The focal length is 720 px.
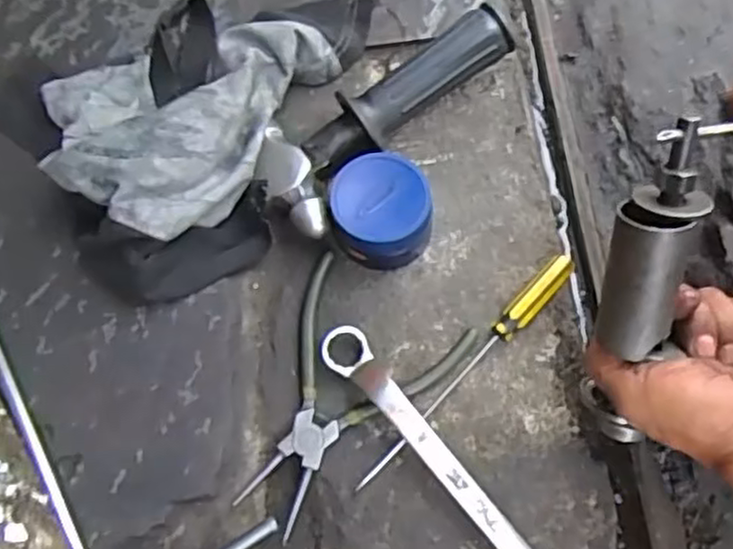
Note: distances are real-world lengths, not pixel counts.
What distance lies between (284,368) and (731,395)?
0.831ft

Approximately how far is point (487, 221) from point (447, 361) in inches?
3.94

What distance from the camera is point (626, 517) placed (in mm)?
411

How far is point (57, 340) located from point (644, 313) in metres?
0.347

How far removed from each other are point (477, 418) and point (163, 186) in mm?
228

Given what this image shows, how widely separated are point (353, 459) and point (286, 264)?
0.434 ft

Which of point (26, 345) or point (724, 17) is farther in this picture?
point (724, 17)

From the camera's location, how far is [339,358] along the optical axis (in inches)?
17.28

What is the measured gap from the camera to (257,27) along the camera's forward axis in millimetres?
479

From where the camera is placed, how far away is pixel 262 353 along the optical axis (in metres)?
0.454

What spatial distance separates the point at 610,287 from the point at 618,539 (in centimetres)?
15.7

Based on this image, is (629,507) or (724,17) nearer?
(629,507)

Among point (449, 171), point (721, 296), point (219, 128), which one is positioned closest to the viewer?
point (721, 296)

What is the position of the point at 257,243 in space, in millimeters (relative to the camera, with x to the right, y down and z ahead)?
(-70, -20, 473)

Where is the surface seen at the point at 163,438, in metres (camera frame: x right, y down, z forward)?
(-0.118, 0.096, 0.429)

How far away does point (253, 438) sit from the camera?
0.435 m

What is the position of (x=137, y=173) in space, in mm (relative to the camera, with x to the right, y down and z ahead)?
(-130, -57, 424)

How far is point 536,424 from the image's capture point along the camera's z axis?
422 mm

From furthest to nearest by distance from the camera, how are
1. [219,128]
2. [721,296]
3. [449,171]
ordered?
[449,171]
[219,128]
[721,296]

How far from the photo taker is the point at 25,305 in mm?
472

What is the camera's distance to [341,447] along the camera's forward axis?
0.426 metres

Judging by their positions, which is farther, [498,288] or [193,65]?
[193,65]

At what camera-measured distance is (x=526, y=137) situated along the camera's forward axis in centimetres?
49.2
